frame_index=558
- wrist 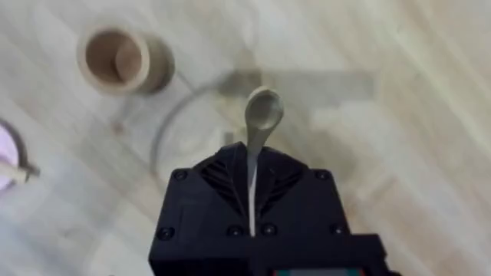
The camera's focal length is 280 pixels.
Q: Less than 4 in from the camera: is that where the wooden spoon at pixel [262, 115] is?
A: No.
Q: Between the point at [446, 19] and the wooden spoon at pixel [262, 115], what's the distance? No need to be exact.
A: The distance is about 10 in.
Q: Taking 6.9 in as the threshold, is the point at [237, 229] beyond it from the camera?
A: No.
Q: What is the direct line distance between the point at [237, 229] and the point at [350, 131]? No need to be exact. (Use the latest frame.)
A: roughly 9 in
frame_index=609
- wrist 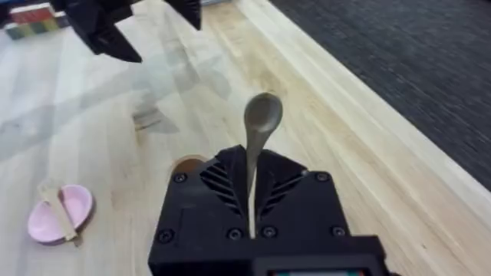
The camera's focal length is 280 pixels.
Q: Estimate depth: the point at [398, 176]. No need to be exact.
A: I'd say 15 in.
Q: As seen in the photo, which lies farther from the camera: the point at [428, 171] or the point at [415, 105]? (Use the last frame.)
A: Farther: the point at [415, 105]
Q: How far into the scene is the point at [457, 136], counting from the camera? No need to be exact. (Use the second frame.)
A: Looks like 59 in.
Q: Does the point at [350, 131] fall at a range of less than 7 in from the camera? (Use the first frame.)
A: No.
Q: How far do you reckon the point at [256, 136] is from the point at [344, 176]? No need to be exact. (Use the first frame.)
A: About 6 in, straight-line.
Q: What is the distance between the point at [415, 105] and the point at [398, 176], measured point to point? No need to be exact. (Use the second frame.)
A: Looks like 61 in.
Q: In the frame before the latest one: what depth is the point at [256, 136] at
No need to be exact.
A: 8 in, roughly.
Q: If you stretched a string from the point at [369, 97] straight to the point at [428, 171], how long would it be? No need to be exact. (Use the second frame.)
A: About 6 in apart.
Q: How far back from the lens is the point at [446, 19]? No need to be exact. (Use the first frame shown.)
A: Looks like 11 in.
